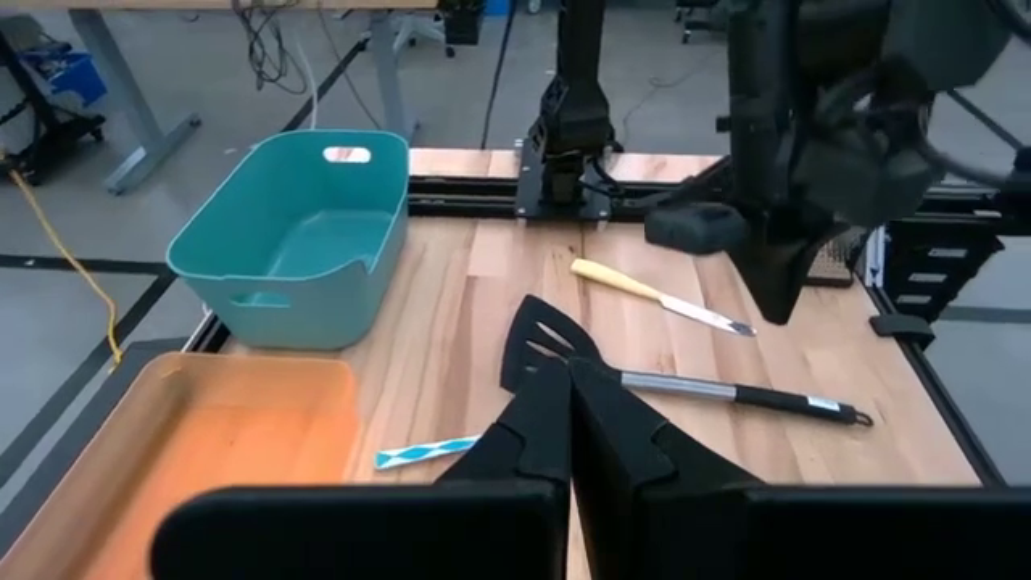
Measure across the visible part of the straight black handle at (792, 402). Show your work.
True span ~ 12.3 cm
Edges: (737, 392), (870, 418)
Apparent span = sqrt((870 - 737)**2 + (418 - 392)**2) = 136 px
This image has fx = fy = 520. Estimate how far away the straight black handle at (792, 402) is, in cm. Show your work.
Distance = focal length * true span / apparent span = 520 * 12.3 / 136 = 47.0 cm
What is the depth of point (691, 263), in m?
0.644
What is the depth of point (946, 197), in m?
0.711
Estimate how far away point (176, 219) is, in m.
2.157
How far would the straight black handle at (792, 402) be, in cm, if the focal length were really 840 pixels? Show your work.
Distance = focal length * true span / apparent span = 840 * 12.3 / 136 = 76.0 cm
